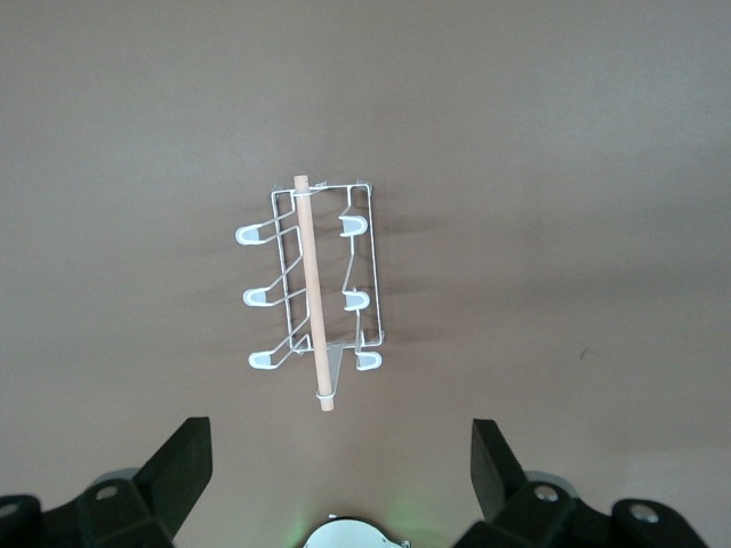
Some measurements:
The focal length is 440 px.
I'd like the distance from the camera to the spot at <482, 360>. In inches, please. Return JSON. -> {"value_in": 25.9}
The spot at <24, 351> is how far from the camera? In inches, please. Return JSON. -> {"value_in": 26.0}
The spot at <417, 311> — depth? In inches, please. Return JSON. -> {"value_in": 25.3}
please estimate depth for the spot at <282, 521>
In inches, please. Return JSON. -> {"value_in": 28.4}
